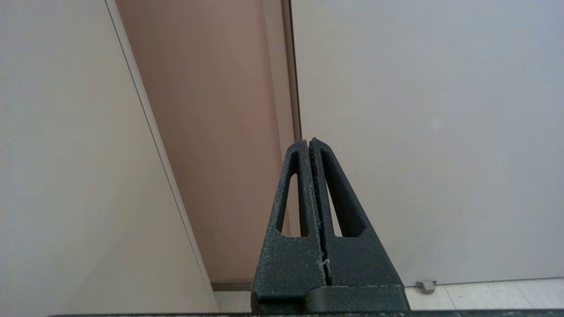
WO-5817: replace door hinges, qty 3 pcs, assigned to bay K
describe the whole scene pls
A dark gripper with slotted, tapering fingers points up from the bottom of the frame. Behind it are large pale grey-white panels on the left and right, with a pinkish-brown vertical surface between them. A strip of light tiled floor shows along the bottom right.
Which of point x=406, y=73 and point x=42, y=159 is at the front, depth-wise?
That's point x=42, y=159.
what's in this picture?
A black gripper with its fingers together, in front of pale panels with a pinkish strip between them.
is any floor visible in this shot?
Yes, a bit at the bottom.
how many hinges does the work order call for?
3 pcs
